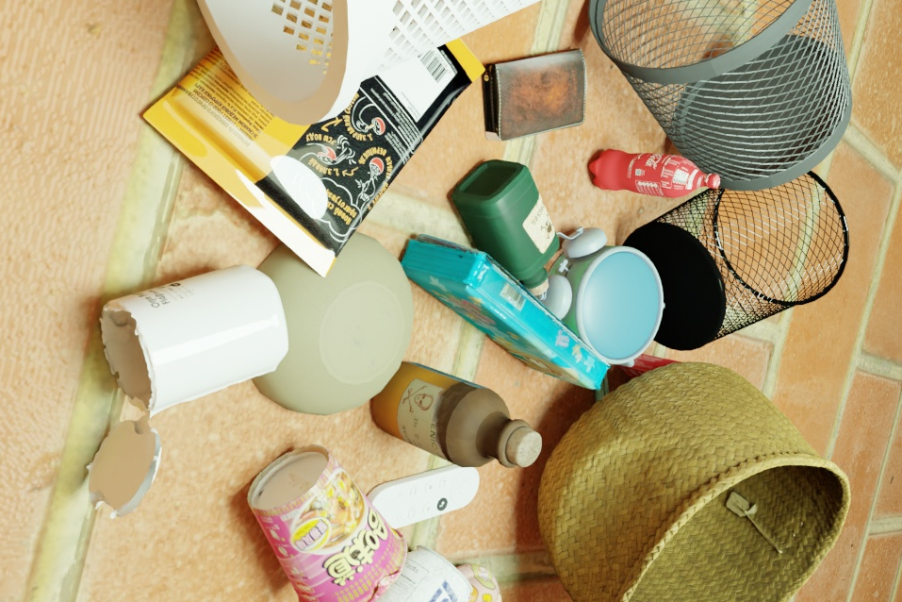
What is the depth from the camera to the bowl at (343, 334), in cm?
67.3
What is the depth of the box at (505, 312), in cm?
78.4
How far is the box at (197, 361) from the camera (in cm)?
57.0
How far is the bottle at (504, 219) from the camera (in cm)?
78.9
